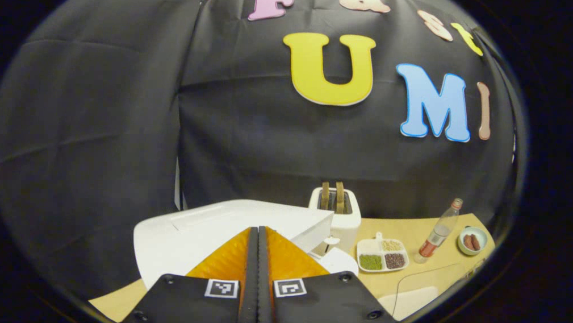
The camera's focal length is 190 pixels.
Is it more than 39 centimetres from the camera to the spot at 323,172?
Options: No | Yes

Yes

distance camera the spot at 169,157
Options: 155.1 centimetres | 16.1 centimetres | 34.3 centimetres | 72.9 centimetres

72.9 centimetres

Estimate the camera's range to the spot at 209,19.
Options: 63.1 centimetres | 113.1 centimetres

63.1 centimetres

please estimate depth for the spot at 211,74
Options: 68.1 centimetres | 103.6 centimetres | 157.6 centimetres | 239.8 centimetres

68.1 centimetres

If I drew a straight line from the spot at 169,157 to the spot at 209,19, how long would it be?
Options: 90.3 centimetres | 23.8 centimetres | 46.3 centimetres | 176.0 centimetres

90.3 centimetres

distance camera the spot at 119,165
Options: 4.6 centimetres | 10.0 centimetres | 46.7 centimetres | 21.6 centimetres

46.7 centimetres

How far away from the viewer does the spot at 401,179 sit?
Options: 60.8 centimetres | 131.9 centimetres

60.8 centimetres

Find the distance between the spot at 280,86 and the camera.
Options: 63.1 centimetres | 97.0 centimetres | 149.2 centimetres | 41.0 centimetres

63.1 centimetres

